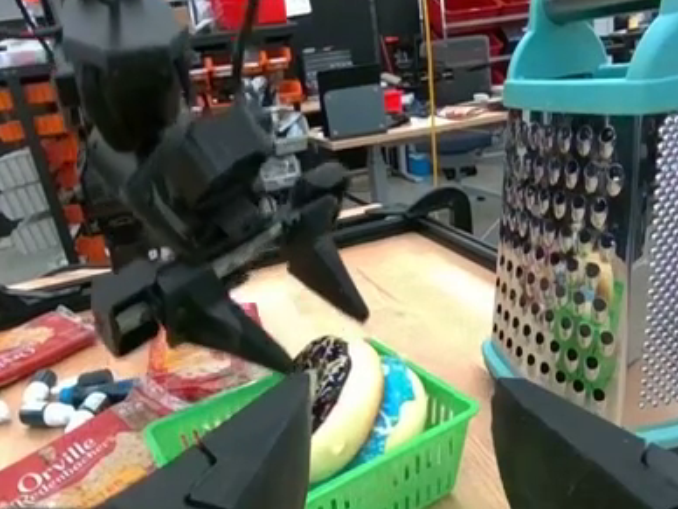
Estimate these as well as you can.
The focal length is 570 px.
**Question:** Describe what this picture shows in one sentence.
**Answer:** A black robotic gripper reaches toward two donut-like items in a green plastic basket on a wooden table, with a teal-trimmed metal grater to the right and red snack packets to the left in a cluttered workshop.

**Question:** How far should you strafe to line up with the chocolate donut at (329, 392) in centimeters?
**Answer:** 1.9 centimeters left.

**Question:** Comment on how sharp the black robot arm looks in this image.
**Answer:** Somewhat blurry, with soft edges

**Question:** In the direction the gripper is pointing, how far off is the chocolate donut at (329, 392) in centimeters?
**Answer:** Around 15.0 centimeters.

